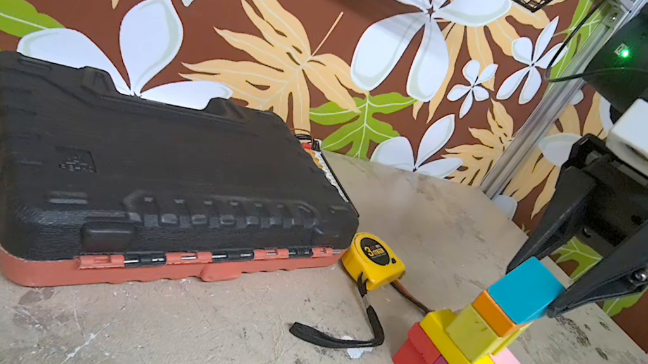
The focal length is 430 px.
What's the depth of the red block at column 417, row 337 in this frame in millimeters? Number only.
334
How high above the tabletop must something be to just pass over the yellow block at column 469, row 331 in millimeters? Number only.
83
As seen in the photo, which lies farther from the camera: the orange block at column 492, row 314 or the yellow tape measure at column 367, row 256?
yellow tape measure
